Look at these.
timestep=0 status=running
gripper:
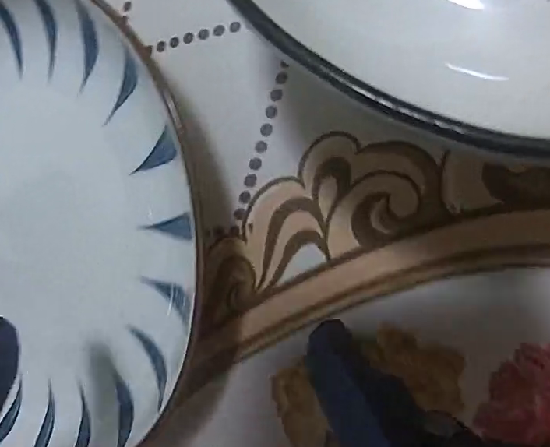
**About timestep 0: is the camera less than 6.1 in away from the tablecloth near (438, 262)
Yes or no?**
yes

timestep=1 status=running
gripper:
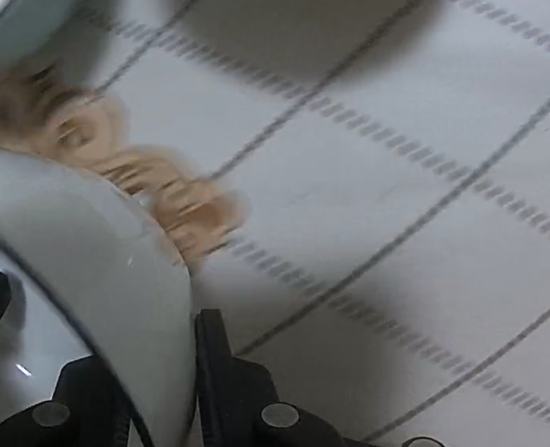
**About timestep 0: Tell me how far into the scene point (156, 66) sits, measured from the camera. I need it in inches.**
5.2 in

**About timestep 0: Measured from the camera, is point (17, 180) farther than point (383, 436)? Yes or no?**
yes

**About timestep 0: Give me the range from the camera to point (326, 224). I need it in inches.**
4.8 in

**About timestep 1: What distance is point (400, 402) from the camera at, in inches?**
6.1 in

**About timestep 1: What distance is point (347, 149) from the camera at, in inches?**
6.0 in

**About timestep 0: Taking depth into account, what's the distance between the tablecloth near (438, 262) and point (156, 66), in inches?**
3.7 in

